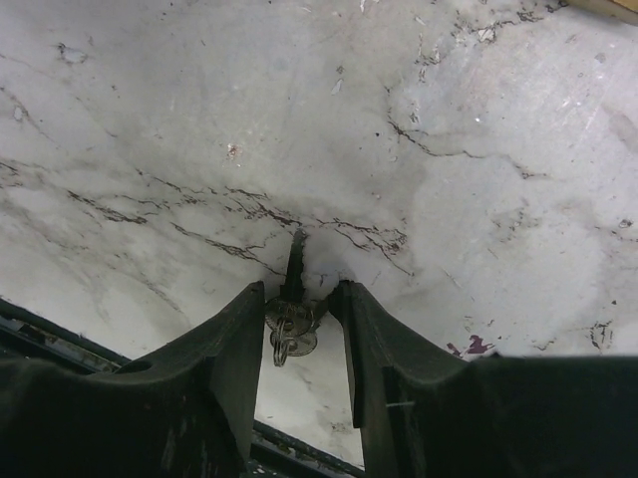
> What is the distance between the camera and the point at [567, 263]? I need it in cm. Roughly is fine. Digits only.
14
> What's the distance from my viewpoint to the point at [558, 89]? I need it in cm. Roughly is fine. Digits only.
12
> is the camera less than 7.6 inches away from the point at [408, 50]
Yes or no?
yes
